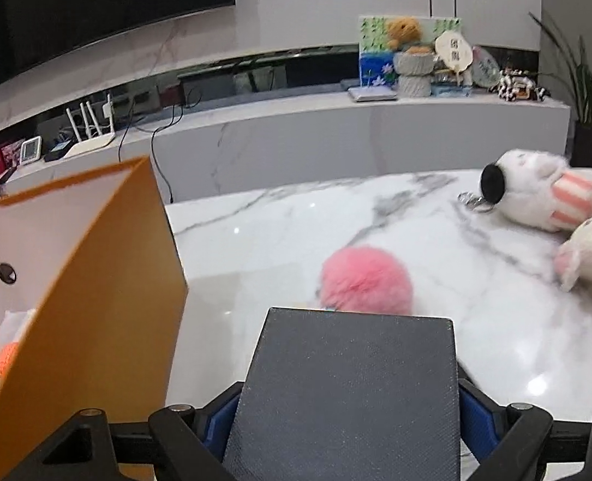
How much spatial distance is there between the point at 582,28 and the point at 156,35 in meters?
1.720

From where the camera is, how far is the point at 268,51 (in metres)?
1.397

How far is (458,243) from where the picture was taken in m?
0.335

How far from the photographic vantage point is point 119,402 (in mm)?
172

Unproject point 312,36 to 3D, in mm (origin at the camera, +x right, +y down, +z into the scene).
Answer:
(39, -753, 1368)

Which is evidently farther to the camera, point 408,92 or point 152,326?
point 408,92

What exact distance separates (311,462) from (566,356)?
7.90 inches

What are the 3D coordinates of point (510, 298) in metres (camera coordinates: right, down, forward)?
(0.156, 0.040, 0.266)

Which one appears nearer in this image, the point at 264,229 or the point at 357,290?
the point at 357,290

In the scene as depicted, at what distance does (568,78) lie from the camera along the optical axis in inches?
54.33

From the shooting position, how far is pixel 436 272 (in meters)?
0.305

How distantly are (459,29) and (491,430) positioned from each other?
1.599m

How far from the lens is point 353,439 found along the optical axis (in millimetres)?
104

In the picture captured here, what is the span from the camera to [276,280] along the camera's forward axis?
12.73 inches

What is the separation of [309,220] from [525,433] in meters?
0.340

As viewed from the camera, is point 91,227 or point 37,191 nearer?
point 91,227

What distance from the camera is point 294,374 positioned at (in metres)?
0.123

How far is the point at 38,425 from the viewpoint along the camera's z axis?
10.6 centimetres

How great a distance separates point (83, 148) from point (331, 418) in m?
1.507

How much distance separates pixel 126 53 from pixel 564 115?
1657 mm

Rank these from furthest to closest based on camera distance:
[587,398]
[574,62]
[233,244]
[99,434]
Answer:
[574,62], [233,244], [587,398], [99,434]

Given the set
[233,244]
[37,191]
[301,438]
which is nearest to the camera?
[301,438]

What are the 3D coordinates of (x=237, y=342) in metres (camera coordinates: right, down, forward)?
(-0.041, 0.068, 0.270)
